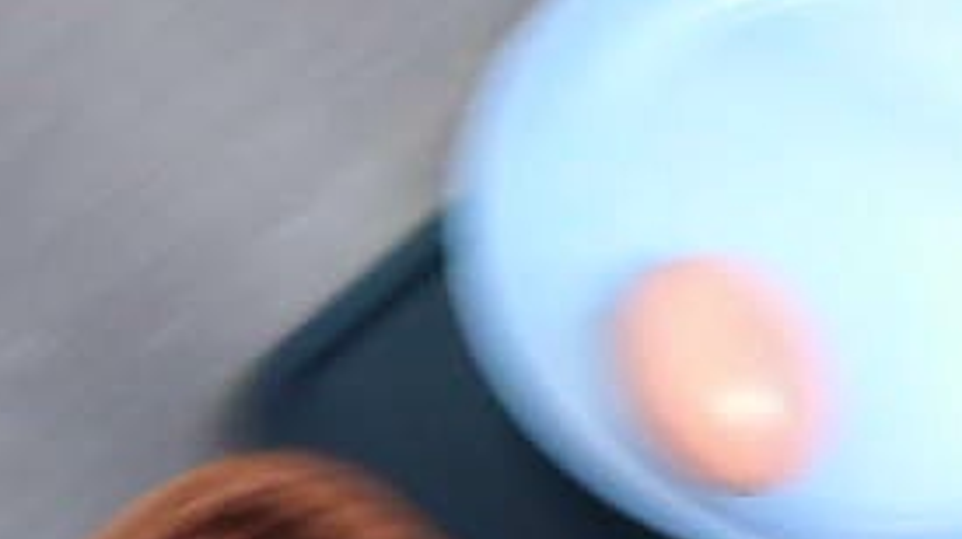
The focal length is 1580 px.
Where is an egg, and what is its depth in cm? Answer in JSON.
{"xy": [718, 365], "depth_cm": 36.1}
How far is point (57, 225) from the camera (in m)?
0.442
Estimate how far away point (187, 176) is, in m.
0.446
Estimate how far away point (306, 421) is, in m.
0.407
